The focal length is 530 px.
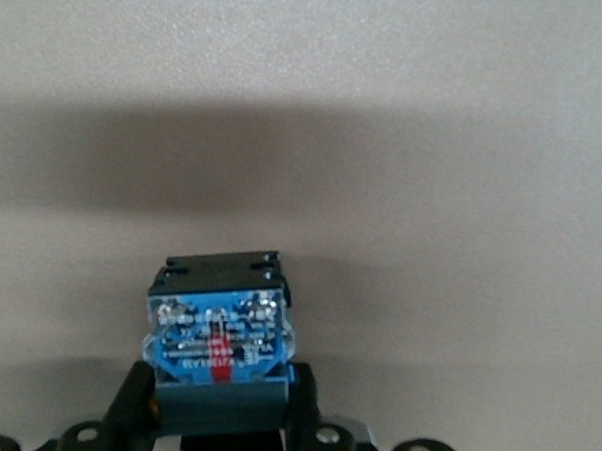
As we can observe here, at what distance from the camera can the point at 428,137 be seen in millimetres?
149

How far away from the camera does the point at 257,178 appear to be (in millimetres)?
147

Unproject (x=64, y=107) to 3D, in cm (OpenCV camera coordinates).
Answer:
(-6.3, -3.2, 13.6)

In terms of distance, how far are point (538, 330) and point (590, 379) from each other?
26mm

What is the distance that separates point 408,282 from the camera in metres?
0.16

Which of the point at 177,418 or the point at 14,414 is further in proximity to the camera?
the point at 14,414

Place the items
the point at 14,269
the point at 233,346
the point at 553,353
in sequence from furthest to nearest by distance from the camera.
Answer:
the point at 553,353 > the point at 14,269 > the point at 233,346

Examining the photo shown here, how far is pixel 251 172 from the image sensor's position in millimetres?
146

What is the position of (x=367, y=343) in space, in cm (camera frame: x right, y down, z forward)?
(2.0, 3.6, 16.4)

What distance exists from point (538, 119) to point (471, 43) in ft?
0.10

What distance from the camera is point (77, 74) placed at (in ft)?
0.44

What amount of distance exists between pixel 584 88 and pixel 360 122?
2.47 inches

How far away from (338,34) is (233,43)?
0.03 metres

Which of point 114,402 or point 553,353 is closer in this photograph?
point 114,402

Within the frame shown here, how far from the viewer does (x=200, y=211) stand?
148 mm

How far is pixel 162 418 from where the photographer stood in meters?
0.13

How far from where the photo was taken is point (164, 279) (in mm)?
131

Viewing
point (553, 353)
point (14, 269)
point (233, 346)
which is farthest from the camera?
point (553, 353)

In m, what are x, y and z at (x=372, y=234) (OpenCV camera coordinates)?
(0.020, 0.002, 0.155)

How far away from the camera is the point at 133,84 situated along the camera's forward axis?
13.7 centimetres

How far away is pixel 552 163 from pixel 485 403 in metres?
0.08

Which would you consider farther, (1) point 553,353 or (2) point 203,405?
(1) point 553,353

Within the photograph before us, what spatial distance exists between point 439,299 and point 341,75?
72mm
